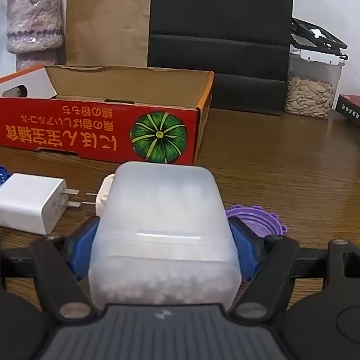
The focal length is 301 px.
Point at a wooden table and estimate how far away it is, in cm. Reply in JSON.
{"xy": [305, 166], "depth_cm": 33.8}
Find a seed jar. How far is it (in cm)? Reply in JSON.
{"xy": [311, 90], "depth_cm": 49.5}
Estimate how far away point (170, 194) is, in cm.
14.0
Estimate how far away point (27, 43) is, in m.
0.55
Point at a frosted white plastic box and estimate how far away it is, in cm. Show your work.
Location: (164, 231)
Edge pixels: (95, 234), (232, 237)
Size in pixels = √((232 - 95)² + (237 - 234)²) = 137 px
Real size ≈ 5.4 cm
Distance = focal length · real size / size in pixels = 301 · 5.4 / 137 = 11.9 cm
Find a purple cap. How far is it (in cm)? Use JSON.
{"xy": [260, 218], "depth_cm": 21.2}
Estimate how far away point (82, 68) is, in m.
0.53
